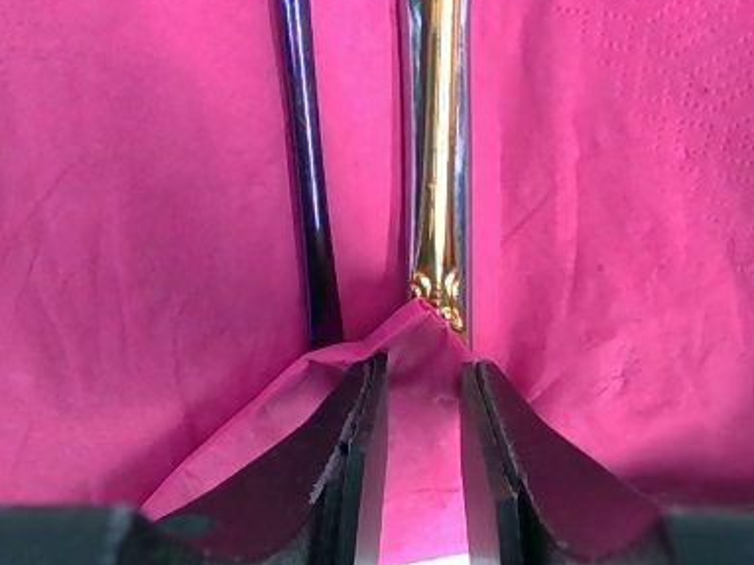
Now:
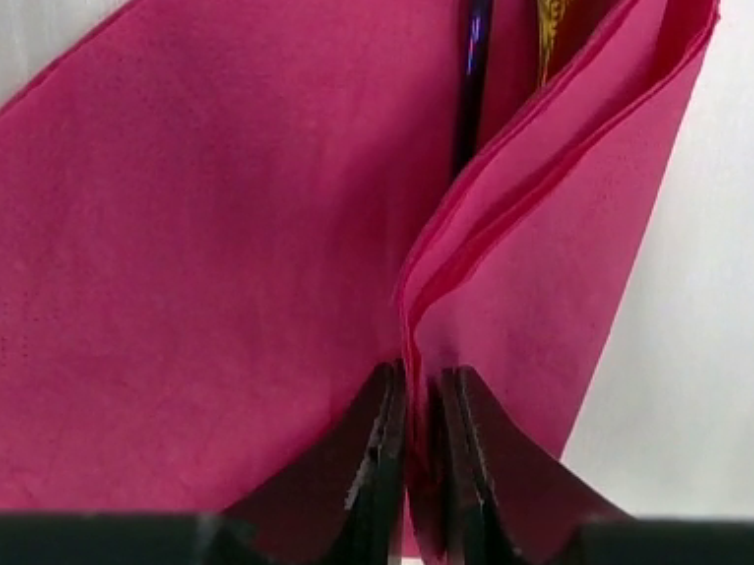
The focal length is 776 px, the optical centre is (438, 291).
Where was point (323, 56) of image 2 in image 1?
out of view
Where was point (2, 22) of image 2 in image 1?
out of view
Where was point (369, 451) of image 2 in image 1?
on the gripper
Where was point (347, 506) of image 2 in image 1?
on the gripper
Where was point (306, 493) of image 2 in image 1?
on the gripper
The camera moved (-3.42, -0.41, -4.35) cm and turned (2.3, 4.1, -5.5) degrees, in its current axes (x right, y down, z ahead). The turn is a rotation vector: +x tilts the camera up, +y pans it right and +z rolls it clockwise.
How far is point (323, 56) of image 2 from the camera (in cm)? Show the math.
In image 1: out of view, so can't triangulate
Estimated depth ≈ 14.6 cm
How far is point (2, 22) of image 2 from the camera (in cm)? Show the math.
In image 1: out of view, so can't triangulate
Estimated depth ≈ 11.9 cm
